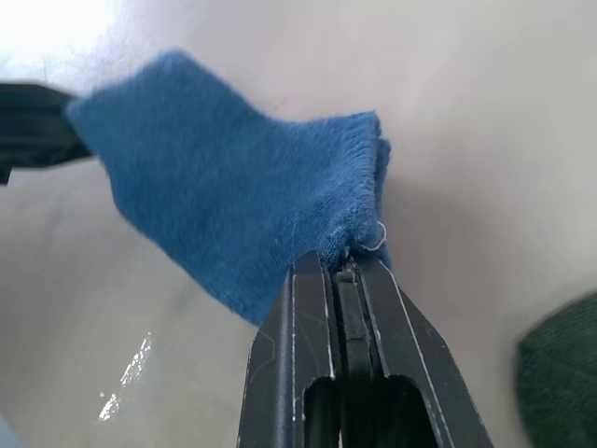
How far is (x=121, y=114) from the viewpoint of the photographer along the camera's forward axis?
0.15 metres

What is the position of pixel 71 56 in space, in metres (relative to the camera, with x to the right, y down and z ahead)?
(-0.182, -0.138, 0.299)

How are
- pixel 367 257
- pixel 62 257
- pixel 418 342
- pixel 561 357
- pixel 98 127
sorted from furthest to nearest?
pixel 62 257 > pixel 98 127 > pixel 561 357 > pixel 367 257 > pixel 418 342

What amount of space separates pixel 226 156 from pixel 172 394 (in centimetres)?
10.5

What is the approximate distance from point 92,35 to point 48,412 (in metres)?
0.28

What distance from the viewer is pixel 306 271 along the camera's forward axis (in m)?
0.08

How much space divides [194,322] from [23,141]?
0.11 meters

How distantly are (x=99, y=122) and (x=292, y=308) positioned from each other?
0.402ft

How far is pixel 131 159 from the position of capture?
0.474ft

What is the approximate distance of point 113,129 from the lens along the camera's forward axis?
0.477 ft

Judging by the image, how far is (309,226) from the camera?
11.2cm

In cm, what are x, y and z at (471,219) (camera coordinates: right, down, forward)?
(6.9, -0.2, 14.2)

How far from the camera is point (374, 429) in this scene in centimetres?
6.0

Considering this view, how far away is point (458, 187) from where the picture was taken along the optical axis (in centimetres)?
14.9

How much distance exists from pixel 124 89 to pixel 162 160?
0.04 m

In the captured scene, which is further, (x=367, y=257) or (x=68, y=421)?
(x=68, y=421)

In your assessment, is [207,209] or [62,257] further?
[62,257]

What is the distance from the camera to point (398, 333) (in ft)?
0.20

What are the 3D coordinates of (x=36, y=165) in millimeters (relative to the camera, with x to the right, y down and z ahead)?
(-112, -25, 159)

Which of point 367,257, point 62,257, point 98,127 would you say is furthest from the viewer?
point 62,257

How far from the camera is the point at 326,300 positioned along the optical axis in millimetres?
69

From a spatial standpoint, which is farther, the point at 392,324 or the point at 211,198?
the point at 211,198
